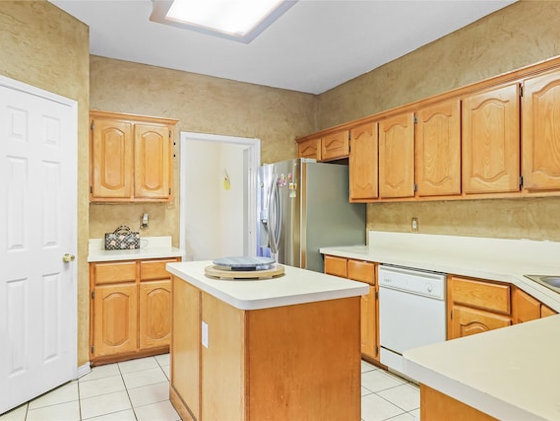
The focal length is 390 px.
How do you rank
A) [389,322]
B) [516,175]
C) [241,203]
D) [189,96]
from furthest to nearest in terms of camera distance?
[241,203] → [189,96] → [389,322] → [516,175]

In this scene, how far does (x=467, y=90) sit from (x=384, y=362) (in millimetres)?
2150

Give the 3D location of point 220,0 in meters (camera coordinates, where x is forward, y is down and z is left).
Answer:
(2.28, -1.23, 0.35)

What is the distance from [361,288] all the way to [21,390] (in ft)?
7.81

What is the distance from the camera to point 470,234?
305 centimetres

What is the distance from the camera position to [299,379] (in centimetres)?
164

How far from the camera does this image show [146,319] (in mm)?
3440

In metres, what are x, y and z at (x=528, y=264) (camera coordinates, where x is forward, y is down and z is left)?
(2.57, 0.36, -1.67)

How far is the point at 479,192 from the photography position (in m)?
2.70

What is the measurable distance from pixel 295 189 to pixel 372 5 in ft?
5.61

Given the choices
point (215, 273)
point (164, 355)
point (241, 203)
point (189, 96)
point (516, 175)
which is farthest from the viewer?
point (241, 203)

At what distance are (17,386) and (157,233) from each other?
1.80 m

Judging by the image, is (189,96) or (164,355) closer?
(164,355)

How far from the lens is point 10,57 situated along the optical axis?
2.53 metres

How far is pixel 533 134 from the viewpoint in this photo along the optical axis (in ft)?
7.73

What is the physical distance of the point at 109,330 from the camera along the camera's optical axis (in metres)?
3.30

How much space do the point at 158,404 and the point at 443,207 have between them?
267 cm

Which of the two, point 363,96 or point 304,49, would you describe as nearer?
point 304,49

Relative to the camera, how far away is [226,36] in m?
2.70

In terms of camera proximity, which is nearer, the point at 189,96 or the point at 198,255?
the point at 189,96

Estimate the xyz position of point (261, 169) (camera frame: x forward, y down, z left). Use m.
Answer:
(4.46, -0.48, 0.21)

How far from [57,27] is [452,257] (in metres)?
3.47

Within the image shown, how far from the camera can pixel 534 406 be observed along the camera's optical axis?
607 mm
